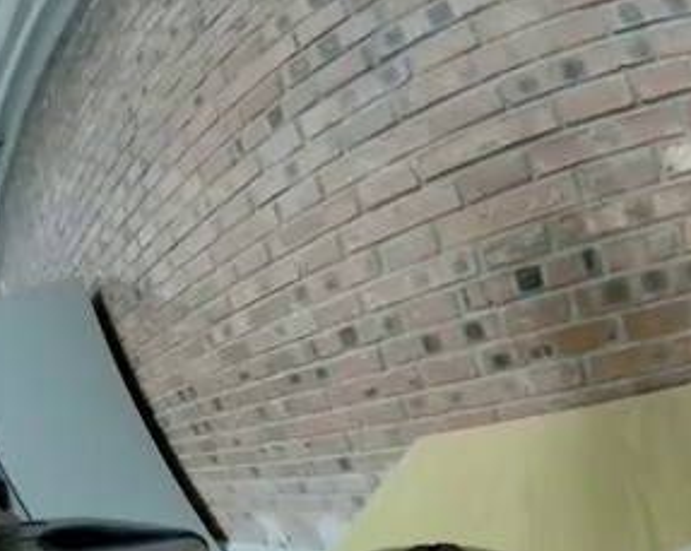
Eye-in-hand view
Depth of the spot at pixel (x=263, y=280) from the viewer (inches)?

33.5in

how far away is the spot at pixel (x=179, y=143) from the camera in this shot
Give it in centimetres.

94.6cm

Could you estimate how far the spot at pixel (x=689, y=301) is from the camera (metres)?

0.403m

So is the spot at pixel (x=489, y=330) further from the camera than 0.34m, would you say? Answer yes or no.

yes

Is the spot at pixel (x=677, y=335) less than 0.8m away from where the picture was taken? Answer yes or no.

yes

